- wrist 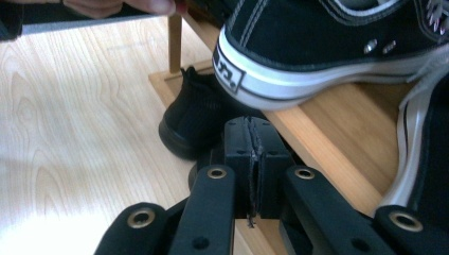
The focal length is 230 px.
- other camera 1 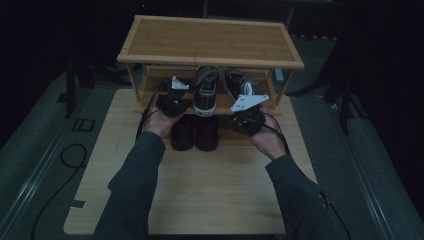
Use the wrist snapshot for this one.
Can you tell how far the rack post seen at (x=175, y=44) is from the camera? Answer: 14.2 inches
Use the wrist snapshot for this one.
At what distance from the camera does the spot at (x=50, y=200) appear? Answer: 10.4 inches
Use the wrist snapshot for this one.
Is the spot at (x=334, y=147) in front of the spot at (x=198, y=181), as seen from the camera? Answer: no
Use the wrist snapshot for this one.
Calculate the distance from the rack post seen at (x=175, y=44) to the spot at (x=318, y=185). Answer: 13.6 inches
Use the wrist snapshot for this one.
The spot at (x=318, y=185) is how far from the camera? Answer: 2.6 inches
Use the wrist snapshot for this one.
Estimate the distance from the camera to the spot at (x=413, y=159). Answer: 5.2 inches
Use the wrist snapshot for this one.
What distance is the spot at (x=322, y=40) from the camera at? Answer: 5.0 inches
